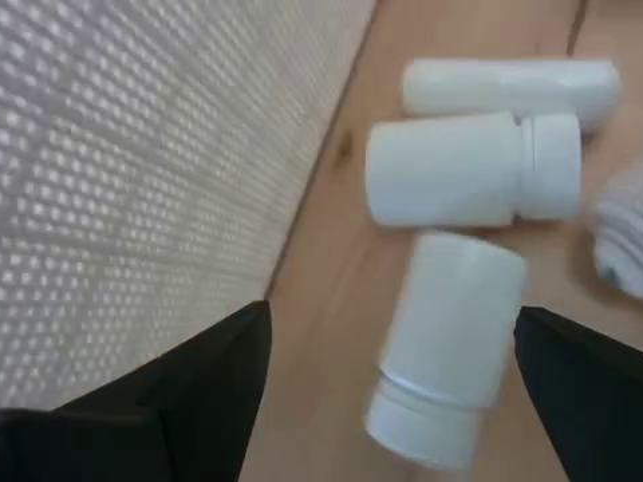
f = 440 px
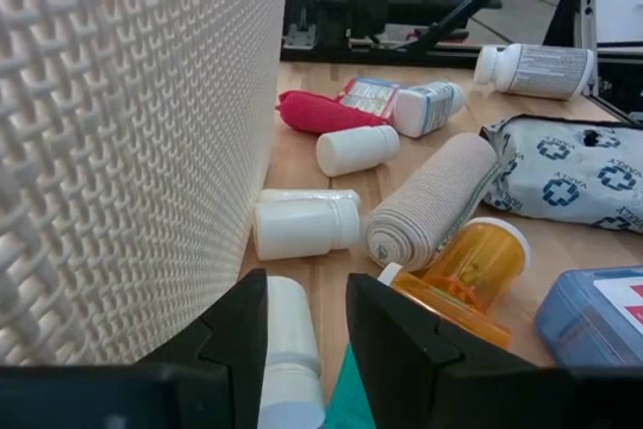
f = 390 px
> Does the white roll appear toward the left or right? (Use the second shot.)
Right.
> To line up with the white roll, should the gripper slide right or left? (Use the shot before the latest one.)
Right.
